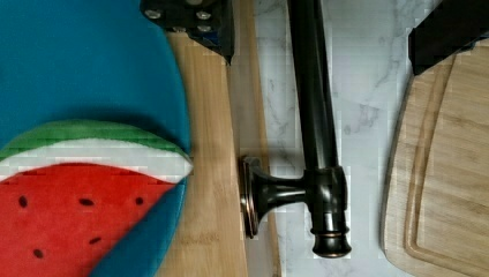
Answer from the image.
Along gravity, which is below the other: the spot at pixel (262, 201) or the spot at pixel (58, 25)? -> The spot at pixel (262, 201)
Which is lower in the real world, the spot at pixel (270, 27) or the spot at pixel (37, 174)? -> The spot at pixel (270, 27)
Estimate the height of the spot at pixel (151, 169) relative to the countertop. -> 172 millimetres
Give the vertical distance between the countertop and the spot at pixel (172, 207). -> 153 millimetres
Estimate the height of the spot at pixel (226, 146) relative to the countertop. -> 130 millimetres
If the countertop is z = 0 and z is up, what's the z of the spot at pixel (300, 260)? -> 0 millimetres
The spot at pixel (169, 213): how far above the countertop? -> 153 millimetres
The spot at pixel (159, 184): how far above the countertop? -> 168 millimetres
